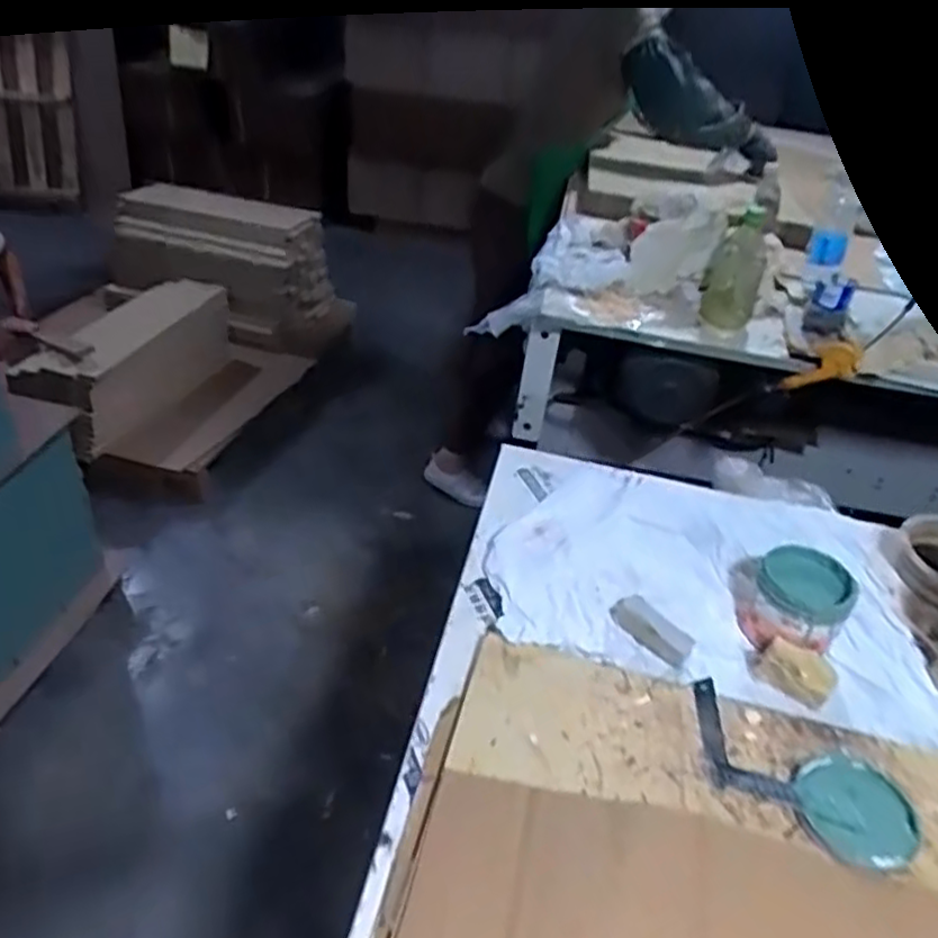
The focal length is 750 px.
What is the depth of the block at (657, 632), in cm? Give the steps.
Opposite edges: (617, 601), (687, 658)
Actual size ≈ 8.1 cm
Apparent size = √((687 - 617)² + (658 - 601)²) = 90 px
Depth = focal length × actual size / apparent size = 750 × 8.1 / 90 = 67.5 cm
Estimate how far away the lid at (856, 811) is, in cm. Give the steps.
Opposite edges: (804, 762), (907, 865)
Actual size ≈ 10.4 cm
Apparent size = √((907 - 804)² + (865 - 762)²) = 146 px
Depth = focal length × actual size / apparent size = 750 × 10.4 / 146 = 53.4 cm
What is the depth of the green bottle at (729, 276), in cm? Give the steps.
Opposite edges: (753, 204), (719, 330)
Actual size ≈ 21.0 cm
Apparent size = √((753 - 719)² + (330 - 204)²) = 131 px
Depth = focal length × actual size / apparent size = 750 × 21.0 / 131 = 120.2 cm
